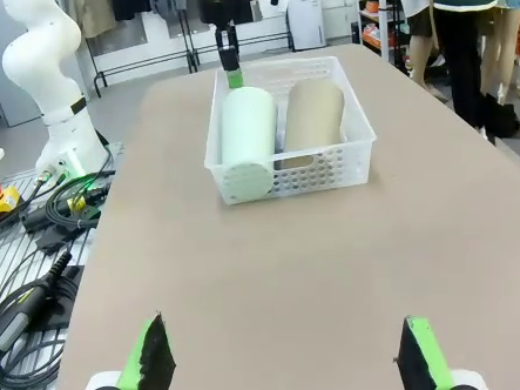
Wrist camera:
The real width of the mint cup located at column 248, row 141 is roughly 7.0 centimeters.
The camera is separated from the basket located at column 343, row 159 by 52.0 centimeters.
